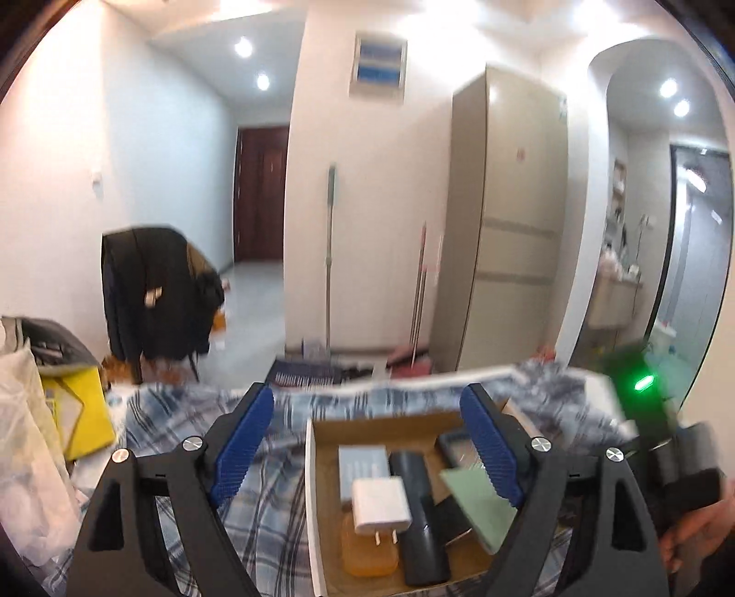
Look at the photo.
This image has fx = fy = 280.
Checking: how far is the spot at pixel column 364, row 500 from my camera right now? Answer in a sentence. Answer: The distance from the camera to the spot at pixel column 364, row 500 comes out to 7.0 in.
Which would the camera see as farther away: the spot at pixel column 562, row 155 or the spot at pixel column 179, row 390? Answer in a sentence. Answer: Of the spot at pixel column 562, row 155 and the spot at pixel column 179, row 390, the one with the larger depth is the spot at pixel column 562, row 155.
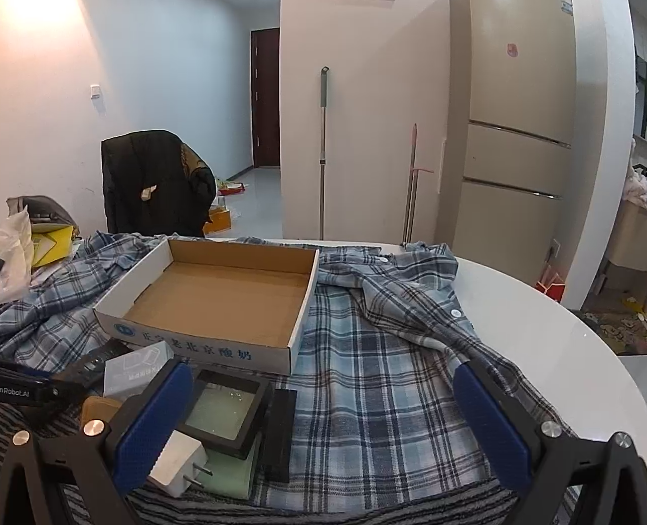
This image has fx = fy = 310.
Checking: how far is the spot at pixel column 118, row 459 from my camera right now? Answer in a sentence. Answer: The distance from the camera to the spot at pixel column 118, row 459 comes out to 2.0 in.
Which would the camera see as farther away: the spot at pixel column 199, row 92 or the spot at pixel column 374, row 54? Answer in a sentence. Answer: Of the spot at pixel column 199, row 92 and the spot at pixel column 374, row 54, the one with the larger depth is the spot at pixel column 199, row 92.
